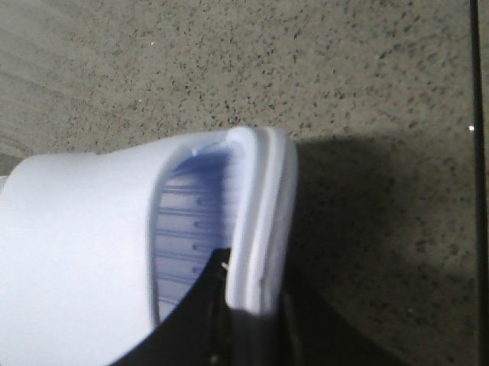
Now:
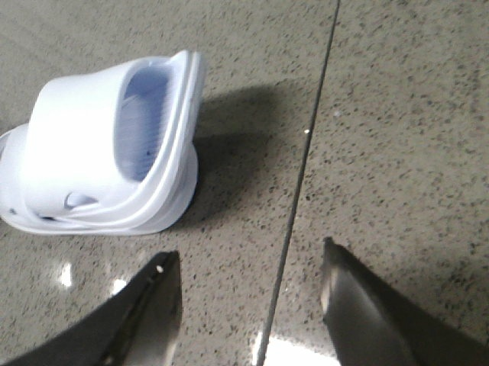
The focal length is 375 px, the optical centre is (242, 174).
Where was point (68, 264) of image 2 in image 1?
out of view
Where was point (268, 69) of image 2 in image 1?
[360, 37]
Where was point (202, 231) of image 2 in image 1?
hidden
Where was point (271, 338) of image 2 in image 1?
out of view
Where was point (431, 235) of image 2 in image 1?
out of view
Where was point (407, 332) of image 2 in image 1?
on the gripper
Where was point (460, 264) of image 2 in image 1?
out of view
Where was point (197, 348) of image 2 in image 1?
out of view
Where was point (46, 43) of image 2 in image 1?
[42, 71]
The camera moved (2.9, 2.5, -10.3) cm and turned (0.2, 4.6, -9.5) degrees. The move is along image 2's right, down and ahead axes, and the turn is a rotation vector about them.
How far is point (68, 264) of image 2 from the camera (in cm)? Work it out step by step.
Same point in image 1: out of view, so can't triangulate
Estimated depth ~ 31.3 cm
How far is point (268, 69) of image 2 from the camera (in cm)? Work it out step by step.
Same point in image 1: (360, 37)
Lens distortion: small
Without the rotation = (360, 37) rotated by (-0.2, -4.6, 9.5) degrees = (348, 60)
Disparity in x = 348 - 268 = 80 px
Pixels from centre = 348 - 242 = 106 px
Depth = (focal length * move right - pixels from centre * move ahead) / disparity = (375 * 2.9 - 106 * (-10.3)) / 80 = (1087.5 - (-1091.8)) / 80 = 2179.3 / 80 = 27.2 cm
